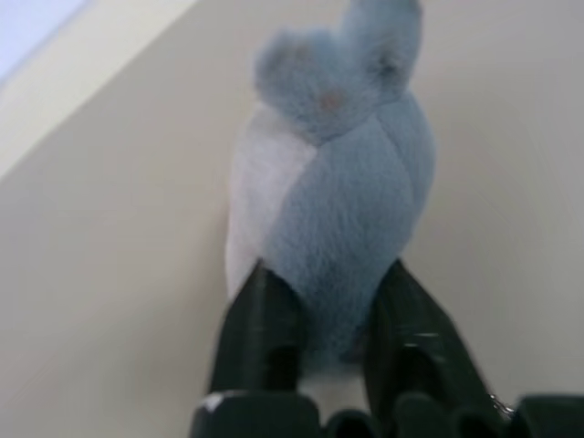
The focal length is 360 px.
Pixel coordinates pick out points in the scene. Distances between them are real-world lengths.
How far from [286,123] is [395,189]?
25mm

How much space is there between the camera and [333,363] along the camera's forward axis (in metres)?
0.07

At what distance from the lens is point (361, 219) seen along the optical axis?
67mm

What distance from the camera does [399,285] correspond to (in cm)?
6.9

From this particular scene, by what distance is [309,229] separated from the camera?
0.07 meters

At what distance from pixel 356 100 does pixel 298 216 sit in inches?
1.01

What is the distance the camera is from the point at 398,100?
75mm

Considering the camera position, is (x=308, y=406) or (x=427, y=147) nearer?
(x=308, y=406)

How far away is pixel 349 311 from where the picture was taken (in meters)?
0.07

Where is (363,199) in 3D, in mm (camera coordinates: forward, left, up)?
(67, -13, 4)

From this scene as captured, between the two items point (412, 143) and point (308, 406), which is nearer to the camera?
point (308, 406)

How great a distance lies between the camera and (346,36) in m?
0.07

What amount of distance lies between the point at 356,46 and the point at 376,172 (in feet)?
0.08

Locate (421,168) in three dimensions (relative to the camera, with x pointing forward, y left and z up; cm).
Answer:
(7.5, -2.7, 1.1)

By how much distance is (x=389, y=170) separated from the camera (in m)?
0.07

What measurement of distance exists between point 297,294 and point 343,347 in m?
0.01
